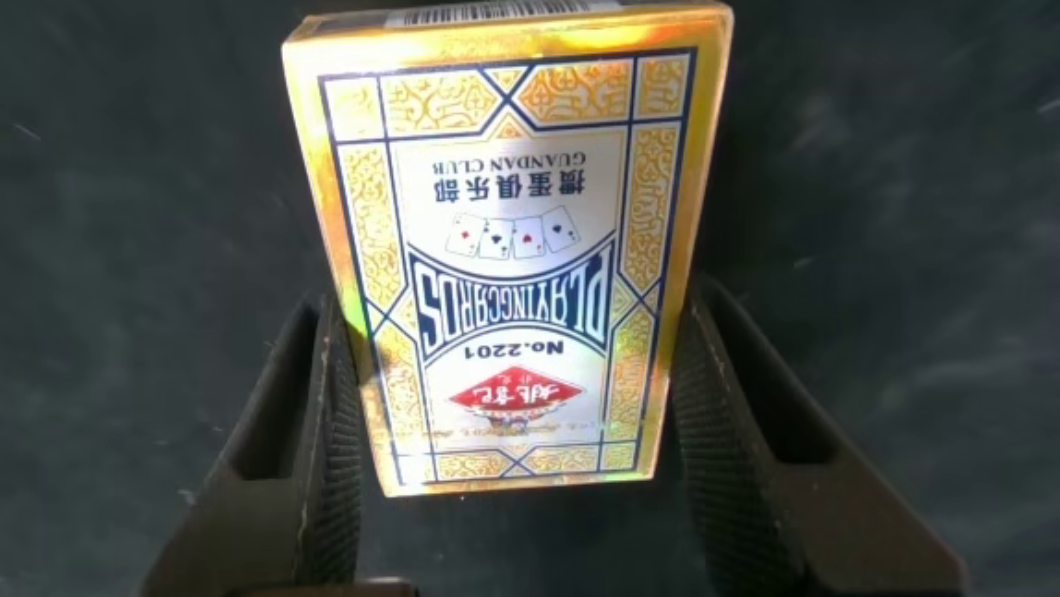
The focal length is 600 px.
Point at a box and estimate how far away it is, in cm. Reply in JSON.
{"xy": [508, 117], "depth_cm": 8.3}
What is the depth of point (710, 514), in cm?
9.2
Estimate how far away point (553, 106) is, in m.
0.082
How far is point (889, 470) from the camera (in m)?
0.197
